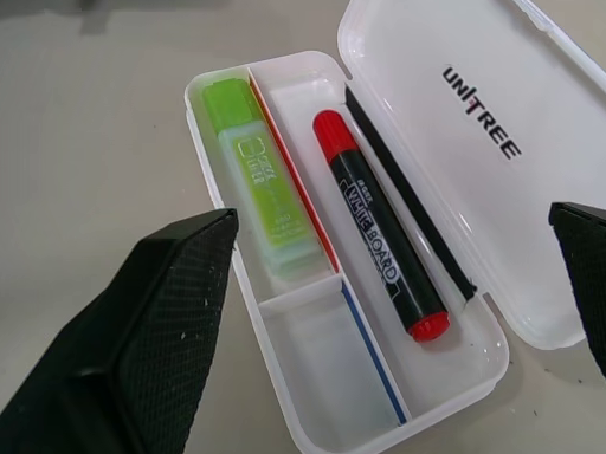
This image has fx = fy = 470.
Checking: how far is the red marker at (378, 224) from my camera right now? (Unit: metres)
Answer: Around 0.203 m.
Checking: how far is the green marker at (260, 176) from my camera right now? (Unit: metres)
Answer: Around 0.215 m.
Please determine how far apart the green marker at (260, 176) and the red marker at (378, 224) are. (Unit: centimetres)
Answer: Estimated: 5.9 cm.
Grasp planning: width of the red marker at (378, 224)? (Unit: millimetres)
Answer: Approximately 17 mm.
